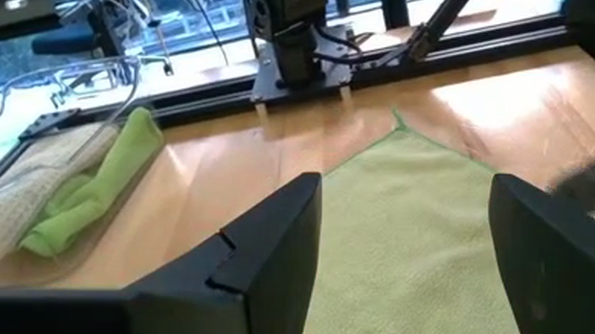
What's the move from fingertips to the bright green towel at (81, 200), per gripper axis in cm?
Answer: left 27.6, then down 17.8, then forward 30.4
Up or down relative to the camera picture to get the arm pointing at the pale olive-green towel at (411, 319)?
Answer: down
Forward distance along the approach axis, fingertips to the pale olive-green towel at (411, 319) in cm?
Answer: 16.4
